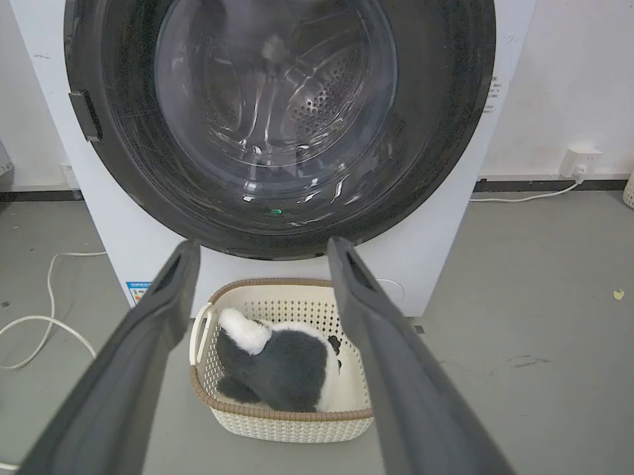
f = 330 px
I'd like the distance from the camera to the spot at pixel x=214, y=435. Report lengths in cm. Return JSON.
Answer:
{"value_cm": 50.9}
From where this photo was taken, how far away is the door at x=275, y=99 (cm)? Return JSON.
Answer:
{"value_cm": 43.6}
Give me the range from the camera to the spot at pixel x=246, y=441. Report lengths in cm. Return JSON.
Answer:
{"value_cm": 50.8}
